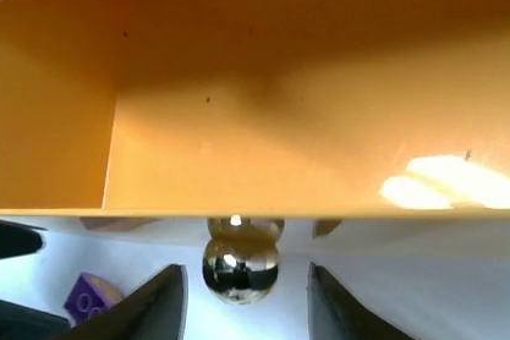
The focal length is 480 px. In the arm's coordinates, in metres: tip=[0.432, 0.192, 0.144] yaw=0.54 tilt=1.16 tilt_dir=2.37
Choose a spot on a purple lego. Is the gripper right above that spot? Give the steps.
Purple lego: at (93, 295)
Where the gripper would land: (246, 277)
Offset right in the picture ≈ -0.198 m
Offset up in the picture ≈ 0.002 m
Picture right, in the arm's axes = (cos(yaw), sin(yaw)) = (cos(0.54), sin(0.54)) = (0.858, 0.514)
Picture up, in the arm's axes = (-sin(yaw), cos(yaw)) = (-0.514, 0.858)
Move = offset right × picture right + offset up × picture up = -0.198 × (0.858, 0.514) + 0.002 × (-0.514, 0.858) = (-0.171, -0.100) m
New position = tip + move = (0.432, 0.192) + (-0.171, -0.100) = (0.261, 0.092) m
Length of the move = √((-0.171)² + (-0.100)²) = 0.198 m
Lined up (within 0.02 m)? 0.198 ≥ 0.02, so no
